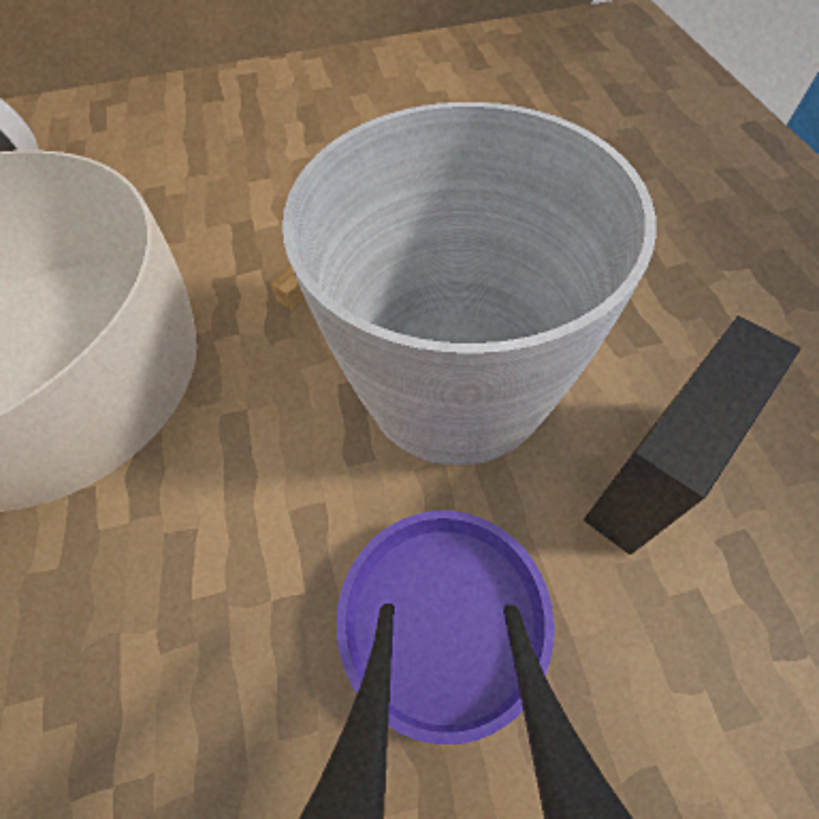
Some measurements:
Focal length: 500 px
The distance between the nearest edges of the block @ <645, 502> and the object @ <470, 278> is 1 inch.
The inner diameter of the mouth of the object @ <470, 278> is 4 inches.
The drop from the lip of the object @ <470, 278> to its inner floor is 4 inches.
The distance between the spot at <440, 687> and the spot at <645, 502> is 3 inches.
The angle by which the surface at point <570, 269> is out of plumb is 8°.
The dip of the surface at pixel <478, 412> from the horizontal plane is 83°.
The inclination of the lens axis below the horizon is 60°.
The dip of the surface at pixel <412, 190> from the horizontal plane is 84°.
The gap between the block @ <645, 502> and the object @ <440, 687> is 1 inch.
